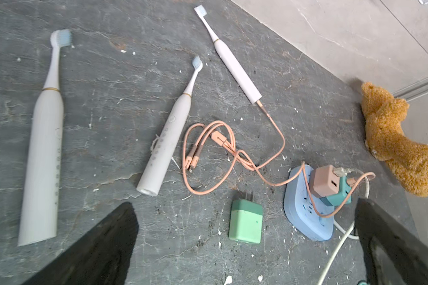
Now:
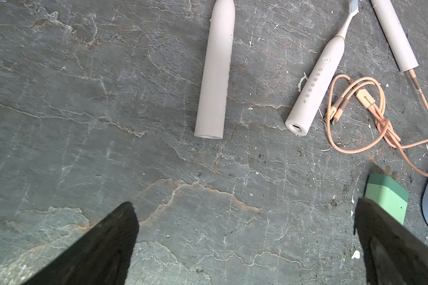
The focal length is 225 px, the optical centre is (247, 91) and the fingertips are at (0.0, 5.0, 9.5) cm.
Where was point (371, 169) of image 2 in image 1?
[234, 197]
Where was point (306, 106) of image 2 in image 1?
[153, 168]
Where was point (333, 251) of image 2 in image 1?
out of view
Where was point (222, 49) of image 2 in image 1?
[45, 146]
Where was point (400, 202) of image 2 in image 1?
[255, 217]
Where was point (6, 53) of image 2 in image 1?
out of view
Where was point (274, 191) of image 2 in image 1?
[133, 261]
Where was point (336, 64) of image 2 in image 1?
[183, 120]
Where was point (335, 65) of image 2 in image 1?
[182, 121]
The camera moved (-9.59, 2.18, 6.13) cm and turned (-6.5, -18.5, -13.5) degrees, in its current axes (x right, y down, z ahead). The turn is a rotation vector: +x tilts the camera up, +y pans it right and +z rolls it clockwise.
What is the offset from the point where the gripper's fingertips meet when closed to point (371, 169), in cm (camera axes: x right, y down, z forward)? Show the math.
Match in image 1: (234, 197)
Lens distortion: small
Corrected for the turn = (234, 197) rotated by (6.5, 18.5, 13.5) degrees = (285, 172)
Parallax in x = 285 - 371 = -86 px
Pixels from centre = 285 - 247 = 38 px
Depth = (focal length * move right - pixels from centre * move ahead) / parallax = (225 * (-9.59) - 38 * 6.13) / (-86) = (-2157.75 - 232.94) / (-86) = -2390.69 / (-86) = 27.8 cm
Right of the camera ≈ 15.3 cm
Down from the camera ≈ 9.1 cm
Offset = (right, down, depth) - fingertips = (15.3, 9.1, 27.8) - (0.0, 5.0, 9.5) = (15.3, 4.1, 18.3) cm
Between the fingers? no
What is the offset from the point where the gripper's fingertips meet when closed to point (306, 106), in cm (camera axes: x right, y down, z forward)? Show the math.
Match in image 1: (153, 168)
Lens distortion: small
Corrected for the turn = (153, 168) rotated by (6.5, 18.5, 13.5) degrees = (221, 122)
Parallax in x = 221 - 306 = -85 px
Pixels from centre = 221 - 247 = -26 px
Depth = (focal length * move right - pixels from centre * move ahead) / parallax = (225 * (-9.59) - (-26) * 6.13) / (-85) = (-2157.75 - (-159.38)) / (-85) = -1998.37 / (-85) = 23.5 cm
Right of the camera = (x - centre x) * depth / focal length = (306 - 247) * 23.5 / 225 = 6.2 cm
Down from the camera = (y - centre y) * depth / focal length = (106 - 91) * 23.5 / 225 = 1.6 cm
Offset = (right, down, depth) - fingertips = (6.2, 1.6, 23.5) - (0.0, 5.0, 9.5) = (6.2, -3.4, 14.0) cm
Between the fingers? no
